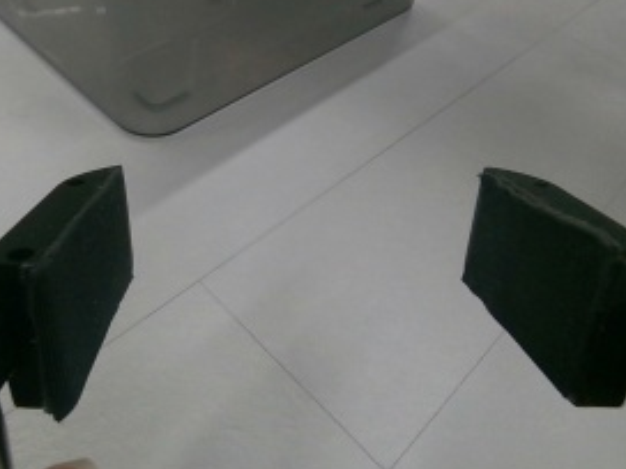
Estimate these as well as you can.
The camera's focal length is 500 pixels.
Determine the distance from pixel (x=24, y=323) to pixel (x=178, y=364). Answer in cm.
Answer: Around 10.1 cm
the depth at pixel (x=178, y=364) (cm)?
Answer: Around 16.6 cm
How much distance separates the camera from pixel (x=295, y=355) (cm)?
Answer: Around 17.6 cm
